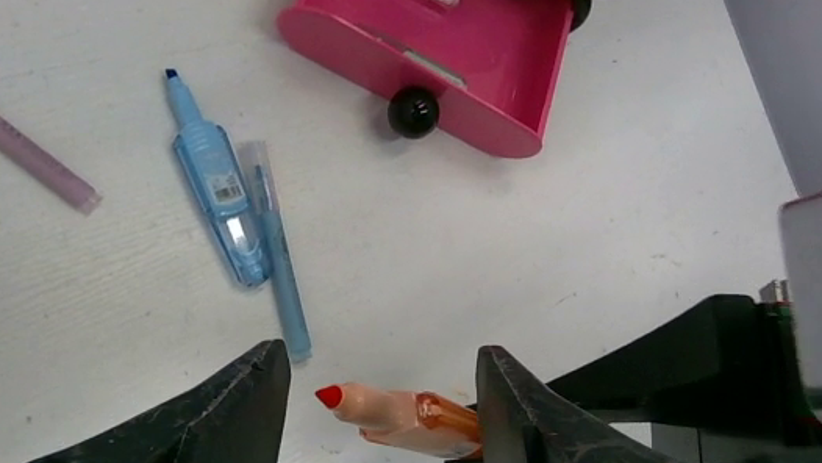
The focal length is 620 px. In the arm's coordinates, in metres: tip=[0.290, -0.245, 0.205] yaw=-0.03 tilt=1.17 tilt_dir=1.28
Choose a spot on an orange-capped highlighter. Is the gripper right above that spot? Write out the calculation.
Orange-capped highlighter: pixel (422, 423)
Spot straight below the gripper: (200, 387)
Error right in the picture ≈ 0.024 m
Error up in the picture ≈ -0.015 m
Picture right, in the arm's axes = (cos(yaw), sin(yaw)) = (cos(-0.03), sin(-0.03)) = (1.000, -0.030)
Picture up, in the arm's axes = (-sin(yaw), cos(yaw)) = (0.030, 1.000)
Move = error right · picture right + error up · picture up = 0.024 · (1.000, -0.030) + (-0.015) · (0.030, 1.000) = (0.024, -0.016) m
Target = tip + move = (0.290, -0.245) + (0.024, -0.016) = (0.314, -0.261) m
Length of the move = √(0.024² + (-0.016)²) = 0.029 m
Lined up (within 0.02 m)? 0.029 ≥ 0.02, so no
